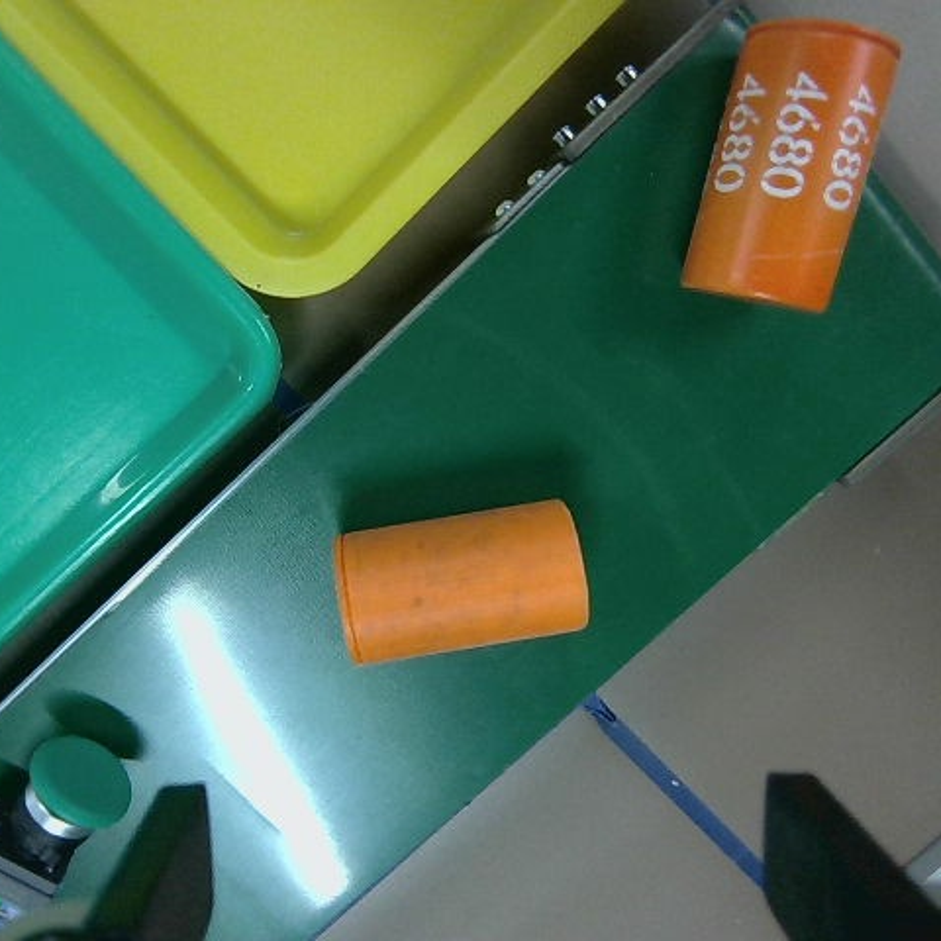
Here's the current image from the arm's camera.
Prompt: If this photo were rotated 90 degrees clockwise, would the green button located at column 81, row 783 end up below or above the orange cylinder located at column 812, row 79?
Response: Above.

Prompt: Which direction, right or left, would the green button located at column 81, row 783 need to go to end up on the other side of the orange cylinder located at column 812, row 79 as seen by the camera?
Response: Right.

